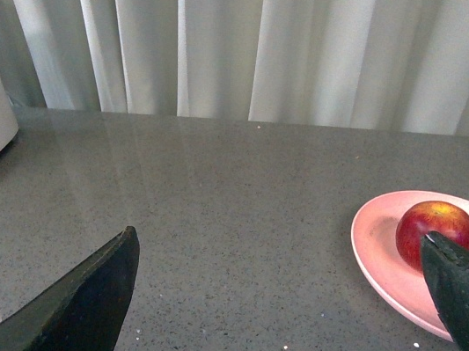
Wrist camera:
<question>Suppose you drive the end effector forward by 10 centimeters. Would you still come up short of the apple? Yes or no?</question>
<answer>Yes</answer>
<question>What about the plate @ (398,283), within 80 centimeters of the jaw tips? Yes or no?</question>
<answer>Yes</answer>
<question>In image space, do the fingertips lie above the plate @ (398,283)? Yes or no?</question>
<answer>Yes</answer>
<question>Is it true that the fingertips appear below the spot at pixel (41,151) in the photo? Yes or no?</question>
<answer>Yes</answer>
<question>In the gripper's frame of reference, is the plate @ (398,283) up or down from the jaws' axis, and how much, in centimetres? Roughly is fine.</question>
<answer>23 centimeters down</answer>
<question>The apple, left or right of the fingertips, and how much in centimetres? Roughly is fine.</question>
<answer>19 centimeters to the right</answer>
